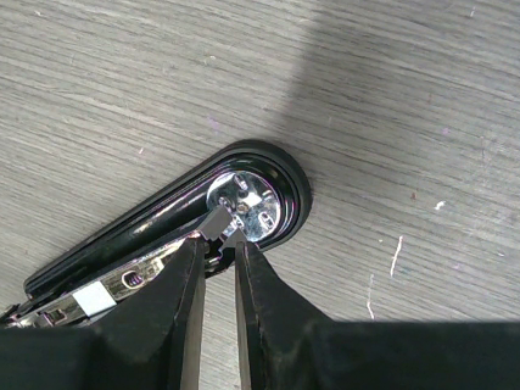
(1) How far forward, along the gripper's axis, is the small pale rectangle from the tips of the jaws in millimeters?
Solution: 7
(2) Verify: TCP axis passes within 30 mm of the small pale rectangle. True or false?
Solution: False.
